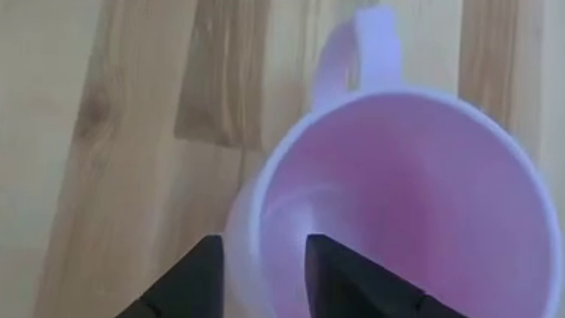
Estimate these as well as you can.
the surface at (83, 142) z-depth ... 20.5 centimetres
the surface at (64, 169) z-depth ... 20.1 centimetres
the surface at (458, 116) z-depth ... 14.7 centimetres
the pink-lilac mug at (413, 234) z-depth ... 19.2 centimetres
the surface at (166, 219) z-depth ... 20.7 centimetres
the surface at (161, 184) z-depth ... 20.9 centimetres
